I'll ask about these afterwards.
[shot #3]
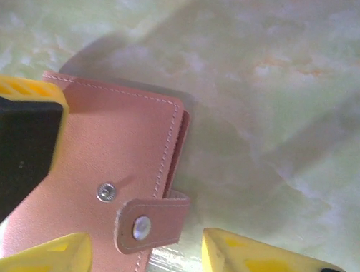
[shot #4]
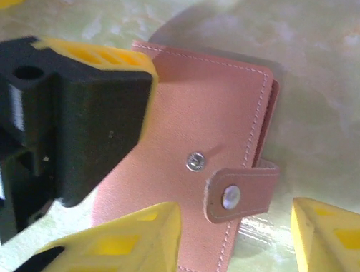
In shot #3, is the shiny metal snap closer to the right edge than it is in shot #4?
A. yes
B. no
B
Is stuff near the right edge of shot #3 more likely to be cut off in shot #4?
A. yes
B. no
A
